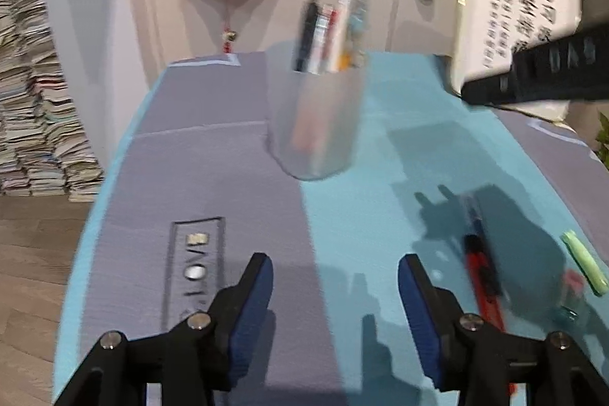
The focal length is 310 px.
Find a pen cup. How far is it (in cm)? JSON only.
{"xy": [313, 110], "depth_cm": 20.7}
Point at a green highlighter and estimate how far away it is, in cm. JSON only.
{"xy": [597, 281], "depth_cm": 18.5}
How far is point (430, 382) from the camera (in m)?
0.146
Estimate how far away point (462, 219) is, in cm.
23.7
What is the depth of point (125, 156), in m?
0.250
